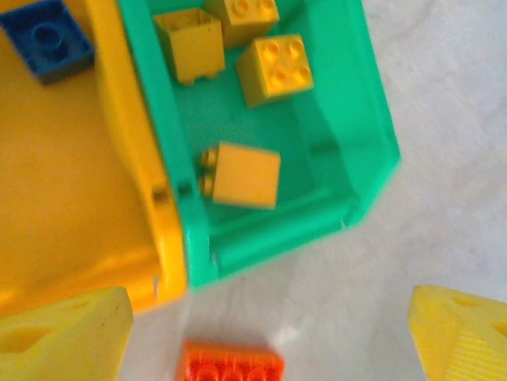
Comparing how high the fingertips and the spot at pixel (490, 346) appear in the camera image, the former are higher.
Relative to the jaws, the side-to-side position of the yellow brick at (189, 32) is 4 centimetres to the left.
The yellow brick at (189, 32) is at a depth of 18 centimetres.
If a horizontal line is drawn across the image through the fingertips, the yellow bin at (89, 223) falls above it.
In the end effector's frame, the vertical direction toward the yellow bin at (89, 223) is down.
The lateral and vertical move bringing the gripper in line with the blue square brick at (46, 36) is 11 centimetres to the left and 6 centimetres up.
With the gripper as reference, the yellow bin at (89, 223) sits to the left.
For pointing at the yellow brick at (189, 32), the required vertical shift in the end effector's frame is up.
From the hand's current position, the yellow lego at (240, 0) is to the left.
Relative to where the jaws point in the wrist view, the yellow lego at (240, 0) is 8 centimetres up.
